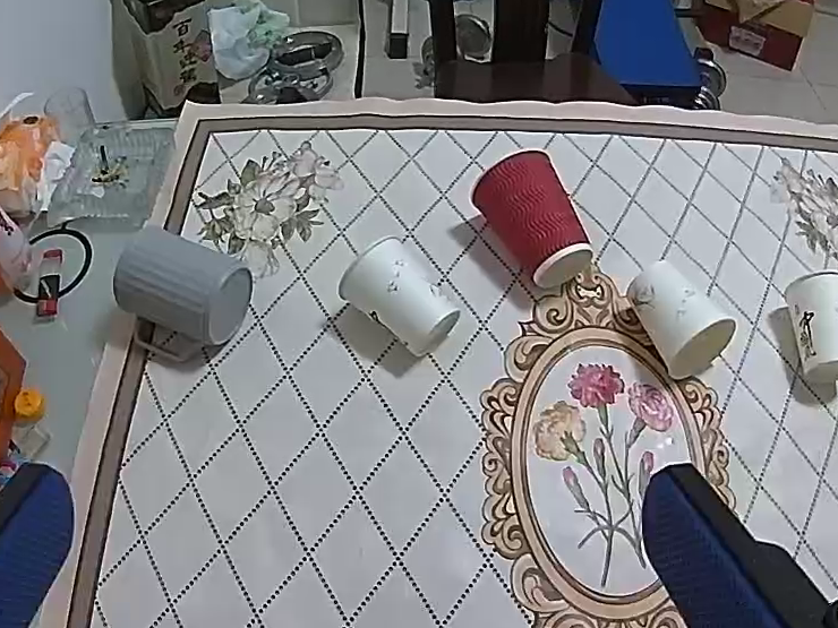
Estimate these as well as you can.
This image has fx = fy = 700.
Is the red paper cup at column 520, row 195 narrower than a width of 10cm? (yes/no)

yes

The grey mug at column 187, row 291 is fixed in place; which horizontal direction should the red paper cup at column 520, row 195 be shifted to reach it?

left

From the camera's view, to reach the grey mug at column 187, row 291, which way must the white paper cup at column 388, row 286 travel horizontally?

left

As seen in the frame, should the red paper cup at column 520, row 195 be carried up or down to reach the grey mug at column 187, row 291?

down

